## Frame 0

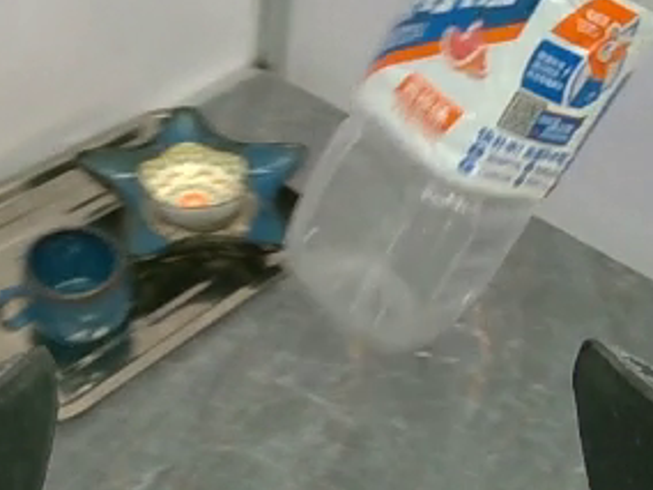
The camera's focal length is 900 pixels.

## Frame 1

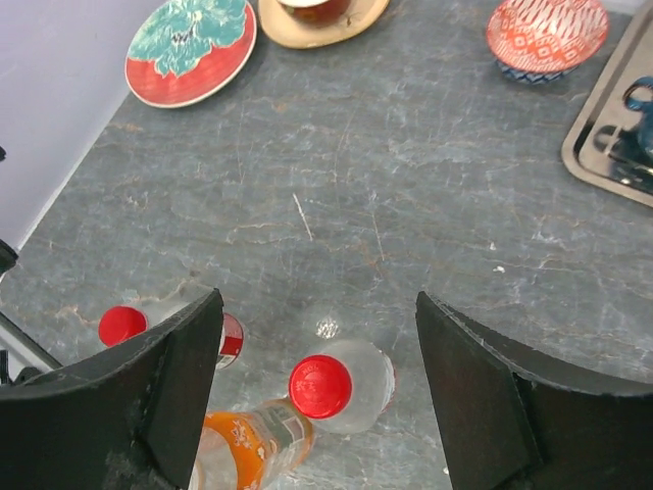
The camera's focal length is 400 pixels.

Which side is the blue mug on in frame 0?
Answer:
Left
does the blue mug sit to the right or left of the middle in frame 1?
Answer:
Right
